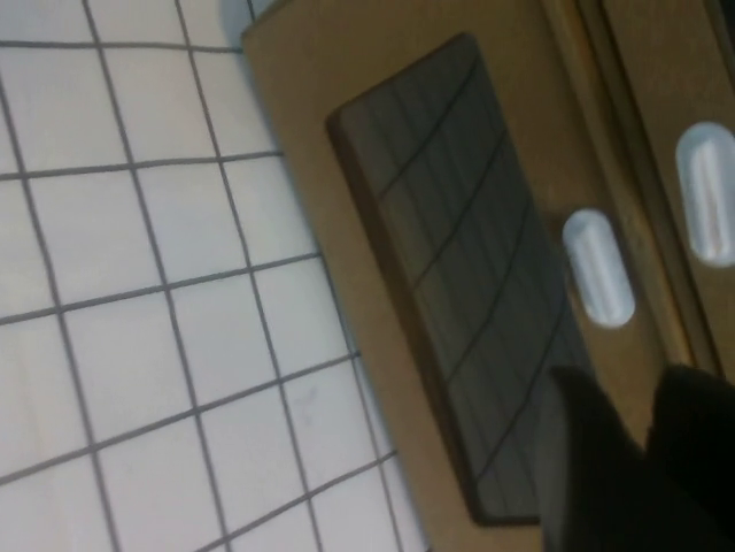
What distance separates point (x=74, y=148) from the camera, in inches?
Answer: 10.3 in.
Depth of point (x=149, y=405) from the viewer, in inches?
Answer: 10.1 in.
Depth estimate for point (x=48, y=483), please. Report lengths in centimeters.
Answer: 22.9 cm.
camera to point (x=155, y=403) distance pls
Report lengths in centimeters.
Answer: 25.9 cm.
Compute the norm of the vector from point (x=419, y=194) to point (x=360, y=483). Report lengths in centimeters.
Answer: 13.2 cm.
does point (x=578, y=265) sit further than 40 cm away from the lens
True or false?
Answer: False.
